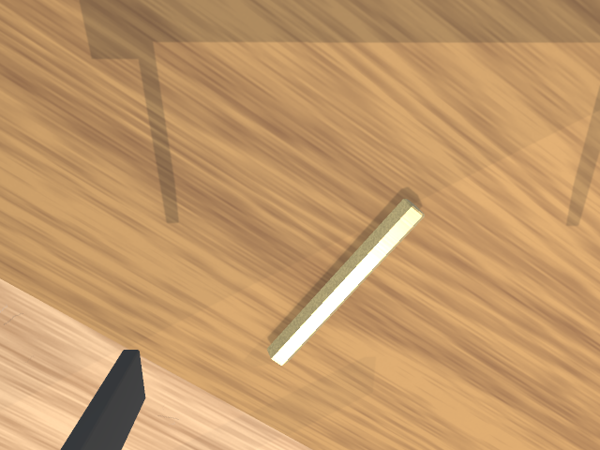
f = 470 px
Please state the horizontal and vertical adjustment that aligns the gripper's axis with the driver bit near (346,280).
0.7 cm left, then 0.4 cm up.
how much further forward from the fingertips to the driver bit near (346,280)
3.8 cm.
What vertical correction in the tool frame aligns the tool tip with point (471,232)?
1.6 cm up.
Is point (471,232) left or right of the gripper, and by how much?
3.0 cm right.
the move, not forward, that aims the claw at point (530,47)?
3.9 cm right, then 6.8 cm up.
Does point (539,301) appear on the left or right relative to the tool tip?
Right.
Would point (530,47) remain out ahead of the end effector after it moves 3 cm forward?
Yes.
